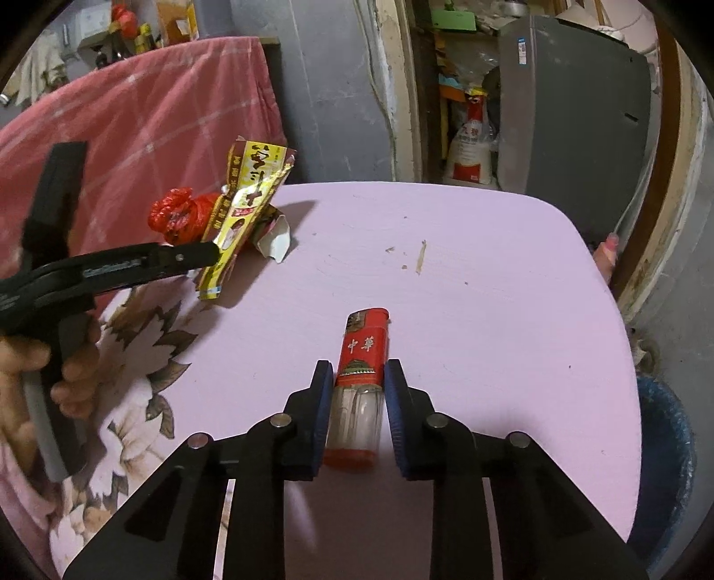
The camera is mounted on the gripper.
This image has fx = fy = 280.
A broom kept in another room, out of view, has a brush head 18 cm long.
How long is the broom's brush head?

18 cm

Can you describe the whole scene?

Two black grippers reach over a pale pink surface in a cluttered room, one around a lighter in the centre and the other at a yellow wrapper on the left, with a hand visible behind it. A red checked cloth and a floral-patterned cloth are on the left side. Behind are grey walls and a doorway, through which a large grey appliance-like object and a bottle or bag can be seen.

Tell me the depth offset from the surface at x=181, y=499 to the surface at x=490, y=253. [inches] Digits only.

5.3

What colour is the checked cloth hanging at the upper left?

Red with pale lines

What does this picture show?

A black gripper's two fingers are placed on either side of a red and clear lighter above a pale pink surface, with another gripper holding a yellow packet at the left.

